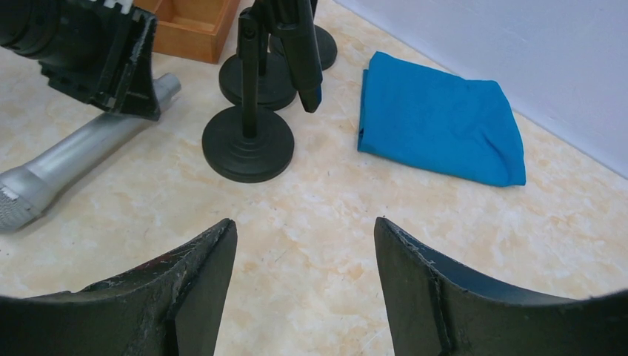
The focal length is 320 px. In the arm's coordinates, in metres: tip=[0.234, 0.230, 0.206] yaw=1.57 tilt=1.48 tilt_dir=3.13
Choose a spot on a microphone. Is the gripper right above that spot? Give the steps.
Microphone: pixel (35, 181)
Going straight down, the gripper lands at: (269, 316)
Offset right in the picture: about -0.232 m
Offset up in the picture: about 0.101 m
Picture right, in the arm's axes = (cos(yaw), sin(yaw)) = (cos(1.57), sin(1.57)) = (0.001, 1.000)
Picture up, in the arm's axes = (-sin(yaw), cos(yaw)) = (-1.000, 0.001)
Move = offset right * picture right + offset up * picture up = -0.232 * (0.001, 1.000) + 0.101 * (-1.000, 0.001) = (-0.101, -0.232) m
Target = tip + move = (0.234, 0.230) + (-0.101, -0.232) = (0.133, -0.002) m
Distance to move = sqrt((-0.101)^2 + (-0.232)^2) = 0.253 m
Lined up (within 0.02 m)? 0.253 >= 0.02, so no
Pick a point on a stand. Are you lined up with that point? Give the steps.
Stand: pixel (247, 133)
Going straight down, the gripper lands at: (269, 316)
Offset right in the picture: about -0.045 m
Offset up in the picture: about 0.194 m
Picture right, in the arm's axes = (cos(yaw), sin(yaw)) = (cos(1.57), sin(1.57)) = (0.001, 1.000)
Picture up, in the arm's axes = (-sin(yaw), cos(yaw)) = (-1.000, 0.001)
Move = offset right * picture right + offset up * picture up = -0.045 * (0.001, 1.000) + 0.194 * (-1.000, 0.001) = (-0.194, -0.045) m
Target = tip + move = (0.234, 0.230) + (-0.194, -0.045) = (0.040, 0.185) m
Distance to move = sqrt((-0.194)^2 + (-0.045)^2) = 0.199 m
Lined up (within 0.02 m)? 0.199 >= 0.02, so no
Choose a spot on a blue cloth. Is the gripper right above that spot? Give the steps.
Blue cloth: pixel (439, 125)
Going straight down, the gripper lands at: (269, 316)
Offset right in the picture: about 0.223 m
Offset up in the picture: about 0.265 m
Picture right, in the arm's axes = (cos(yaw), sin(yaw)) = (cos(1.57), sin(1.57)) = (0.001, 1.000)
Picture up, in the arm's axes = (-sin(yaw), cos(yaw)) = (-1.000, 0.001)
Move = offset right * picture right + offset up * picture up = 0.223 * (0.001, 1.000) + 0.265 * (-1.000, 0.001) = (-0.265, 0.223) m
Target = tip + move = (0.234, 0.230) + (-0.265, 0.223) = (-0.031, 0.453) m
Distance to move = sqrt((-0.265)^2 + 0.223^2) = 0.346 m
Lined up (within 0.02 m)? 0.346 >= 0.02, so no
